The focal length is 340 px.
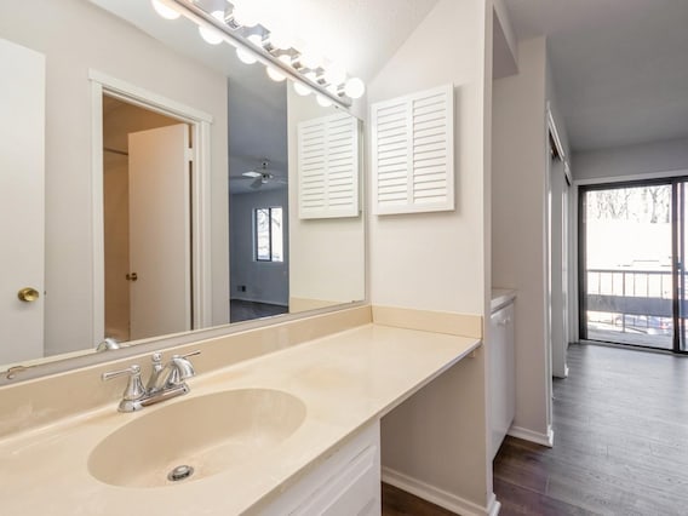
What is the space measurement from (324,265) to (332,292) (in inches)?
5.3

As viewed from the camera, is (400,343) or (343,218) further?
(343,218)

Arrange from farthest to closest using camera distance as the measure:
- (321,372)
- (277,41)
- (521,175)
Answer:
(521,175)
(277,41)
(321,372)

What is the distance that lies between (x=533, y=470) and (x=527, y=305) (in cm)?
90

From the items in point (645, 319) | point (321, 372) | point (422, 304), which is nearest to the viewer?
point (321, 372)

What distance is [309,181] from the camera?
1.63m

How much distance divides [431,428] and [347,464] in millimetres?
969

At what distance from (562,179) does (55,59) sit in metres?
3.76

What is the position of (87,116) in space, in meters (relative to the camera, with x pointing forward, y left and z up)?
(0.90, 0.68, 0.37)

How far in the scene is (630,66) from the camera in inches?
98.9

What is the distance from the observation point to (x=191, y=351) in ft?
3.32

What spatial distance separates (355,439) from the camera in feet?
2.52

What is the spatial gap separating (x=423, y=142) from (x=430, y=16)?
0.56 meters

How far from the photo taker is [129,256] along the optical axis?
0.99 meters

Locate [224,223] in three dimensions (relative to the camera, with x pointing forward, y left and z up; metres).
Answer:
(1.24, 0.43, 0.13)

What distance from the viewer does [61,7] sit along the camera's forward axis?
839 millimetres

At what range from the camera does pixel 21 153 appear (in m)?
0.79

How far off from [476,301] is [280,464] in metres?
1.10

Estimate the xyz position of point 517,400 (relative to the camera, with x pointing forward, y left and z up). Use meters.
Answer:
(2.19, -1.09, -0.90)

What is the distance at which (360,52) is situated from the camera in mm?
1623

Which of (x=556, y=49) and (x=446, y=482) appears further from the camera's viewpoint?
(x=556, y=49)

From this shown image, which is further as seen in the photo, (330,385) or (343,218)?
(343,218)

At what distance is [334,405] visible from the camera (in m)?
0.84
